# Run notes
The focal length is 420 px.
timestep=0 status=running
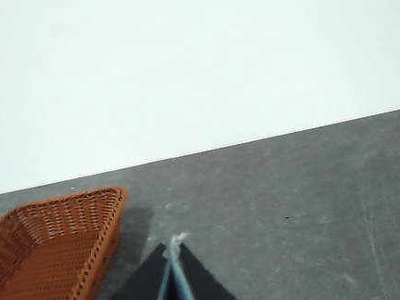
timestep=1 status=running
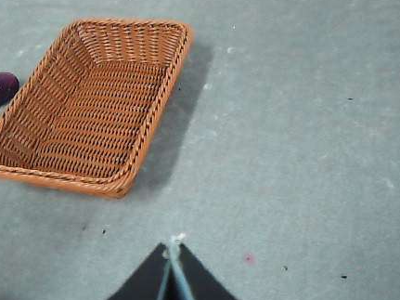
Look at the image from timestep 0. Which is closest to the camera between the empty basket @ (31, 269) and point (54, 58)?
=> empty basket @ (31, 269)
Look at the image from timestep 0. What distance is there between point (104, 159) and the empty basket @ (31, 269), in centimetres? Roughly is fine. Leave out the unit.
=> 32
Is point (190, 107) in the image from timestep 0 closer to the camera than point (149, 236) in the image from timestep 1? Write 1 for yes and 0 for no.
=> 0
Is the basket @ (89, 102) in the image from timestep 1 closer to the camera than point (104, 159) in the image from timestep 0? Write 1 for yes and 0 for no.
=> 1
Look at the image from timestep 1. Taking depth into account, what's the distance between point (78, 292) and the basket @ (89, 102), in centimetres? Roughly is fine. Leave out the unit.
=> 27
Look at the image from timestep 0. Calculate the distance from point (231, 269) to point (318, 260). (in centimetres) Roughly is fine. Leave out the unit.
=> 10
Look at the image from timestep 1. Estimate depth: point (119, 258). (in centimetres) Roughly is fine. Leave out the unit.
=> 43
